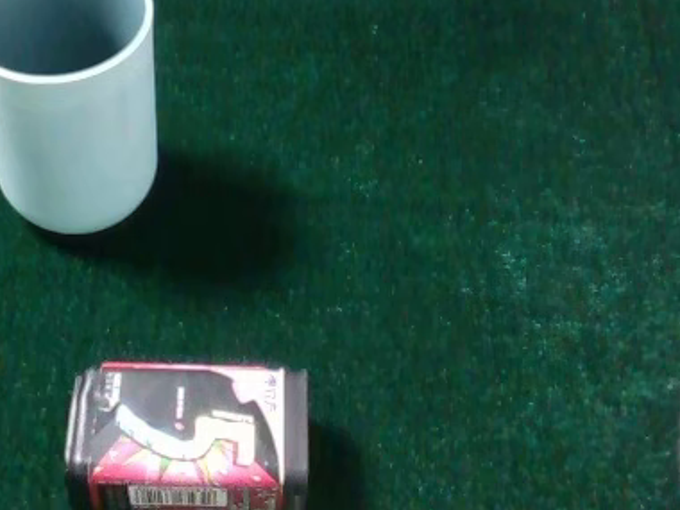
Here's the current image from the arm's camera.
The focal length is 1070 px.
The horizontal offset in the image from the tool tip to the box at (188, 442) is 1.8 centimetres to the left.
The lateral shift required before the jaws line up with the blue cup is 6.3 centimetres to the left.
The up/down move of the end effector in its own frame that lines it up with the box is 15.5 centimetres down.
